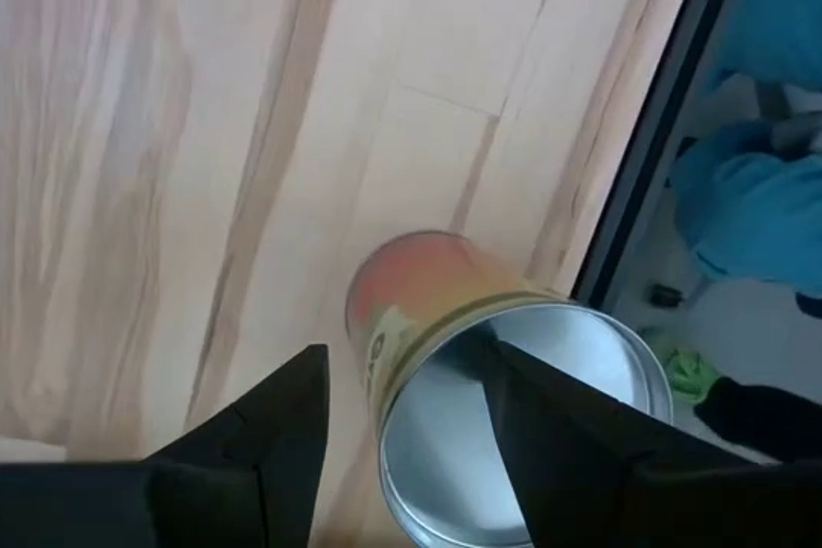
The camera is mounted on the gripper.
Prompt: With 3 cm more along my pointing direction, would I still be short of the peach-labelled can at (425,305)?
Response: No

